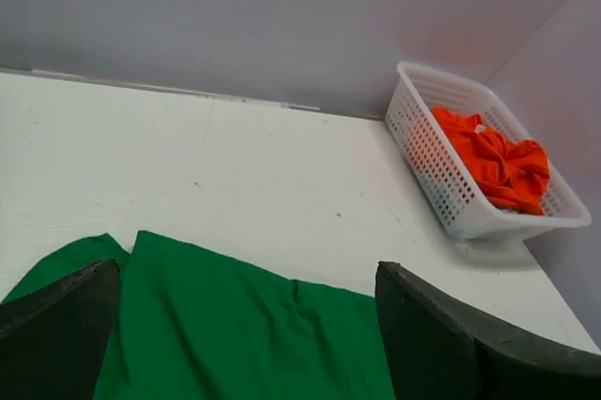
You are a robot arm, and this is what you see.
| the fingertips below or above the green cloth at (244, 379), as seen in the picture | above |
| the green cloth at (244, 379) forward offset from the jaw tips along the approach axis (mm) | 75 |
